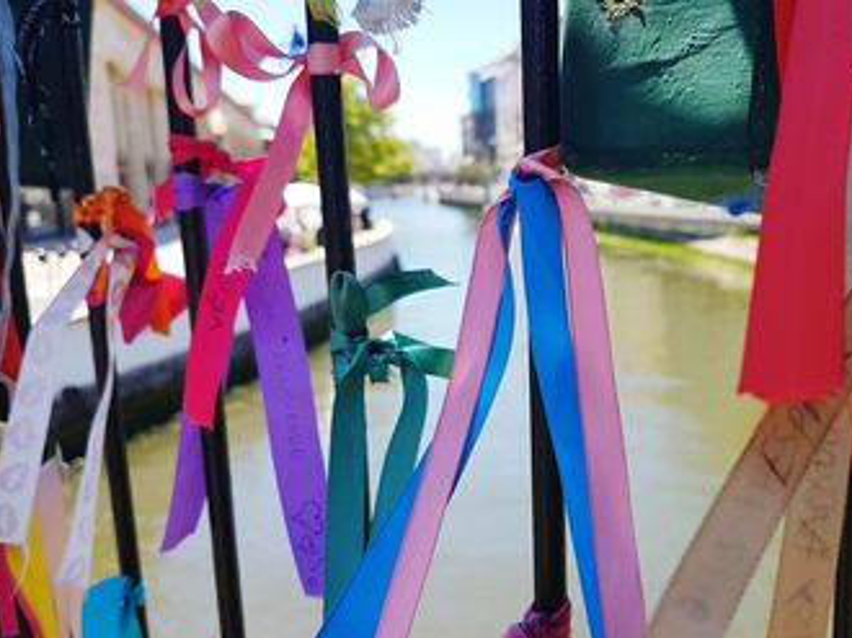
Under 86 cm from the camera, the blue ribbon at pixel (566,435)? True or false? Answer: true
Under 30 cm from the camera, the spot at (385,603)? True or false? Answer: false
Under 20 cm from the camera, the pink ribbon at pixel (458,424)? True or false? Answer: false
